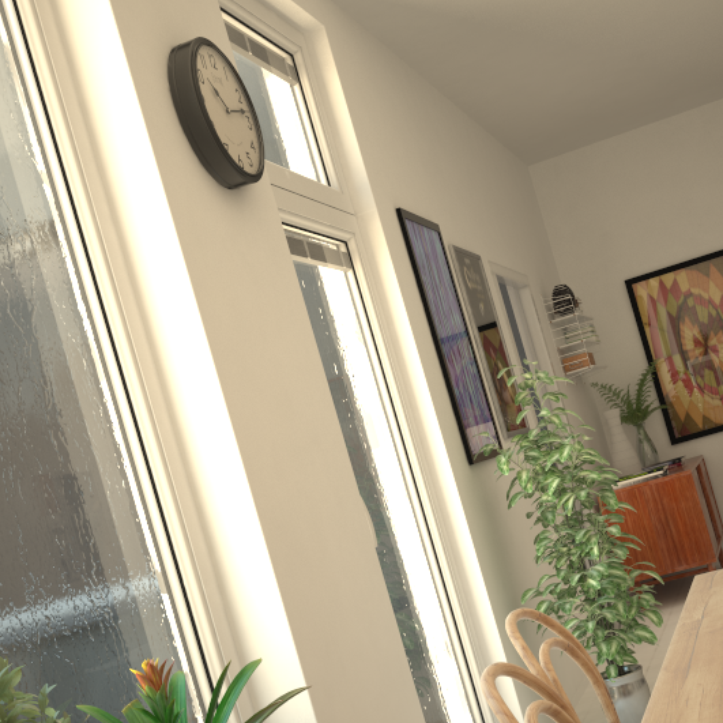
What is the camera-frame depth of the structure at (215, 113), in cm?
302.2
